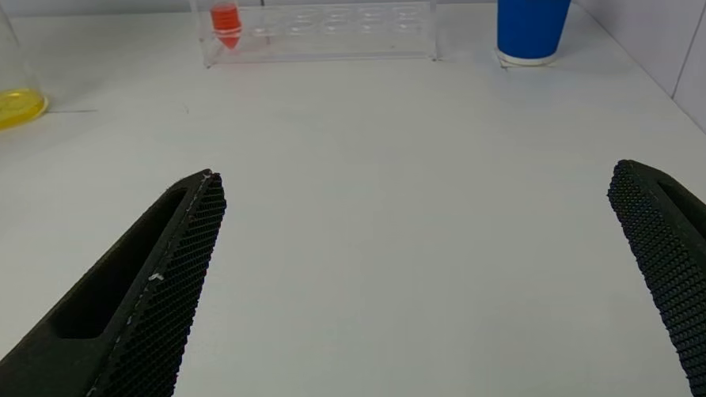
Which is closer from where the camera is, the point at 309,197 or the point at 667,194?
the point at 667,194

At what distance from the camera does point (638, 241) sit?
0.345 feet

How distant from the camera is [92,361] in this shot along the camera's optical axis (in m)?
0.075

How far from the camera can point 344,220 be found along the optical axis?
1.082 ft

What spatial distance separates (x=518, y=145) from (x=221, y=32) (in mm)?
316

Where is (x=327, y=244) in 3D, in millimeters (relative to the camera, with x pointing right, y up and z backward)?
(-15, -28, -313)

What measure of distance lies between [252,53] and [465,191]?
297mm

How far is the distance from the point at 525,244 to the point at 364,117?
7.30 inches

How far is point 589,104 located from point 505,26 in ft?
0.377

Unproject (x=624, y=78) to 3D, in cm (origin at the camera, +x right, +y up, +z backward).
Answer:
(25.3, 11.1, -46.6)

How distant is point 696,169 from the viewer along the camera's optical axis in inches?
13.83

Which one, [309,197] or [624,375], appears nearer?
[624,375]

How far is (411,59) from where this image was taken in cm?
52.0

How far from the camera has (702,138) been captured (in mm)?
381

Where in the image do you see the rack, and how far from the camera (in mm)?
(326, 9), 630 mm

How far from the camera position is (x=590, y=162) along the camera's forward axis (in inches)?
14.37

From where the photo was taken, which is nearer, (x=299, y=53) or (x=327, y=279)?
(x=327, y=279)

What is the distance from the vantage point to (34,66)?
0.559 metres
